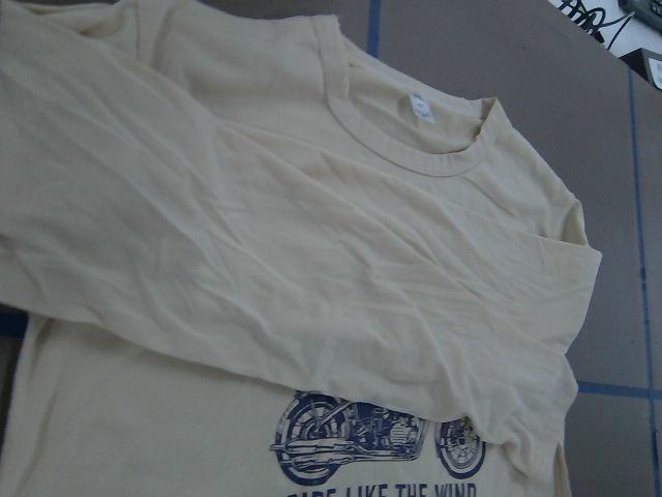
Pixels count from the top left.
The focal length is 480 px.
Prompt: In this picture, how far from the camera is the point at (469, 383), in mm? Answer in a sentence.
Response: In camera coordinates, the point at (469, 383) has a depth of 342 mm.

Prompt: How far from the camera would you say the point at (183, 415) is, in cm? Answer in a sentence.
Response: The point at (183, 415) lies at roughly 23.6 cm from the camera.

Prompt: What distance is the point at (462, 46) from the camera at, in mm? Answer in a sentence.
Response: Relative to the camera, the point at (462, 46) sits at a depth of 413 mm.

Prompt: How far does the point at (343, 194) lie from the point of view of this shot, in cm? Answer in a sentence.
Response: The camera sees the point at (343, 194) at a depth of 31.5 cm.

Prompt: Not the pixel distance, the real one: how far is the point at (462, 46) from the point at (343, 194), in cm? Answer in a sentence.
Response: Going straight from the point at (462, 46) to the point at (343, 194) covers 20.0 cm.

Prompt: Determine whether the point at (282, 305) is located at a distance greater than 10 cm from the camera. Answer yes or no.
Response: Yes

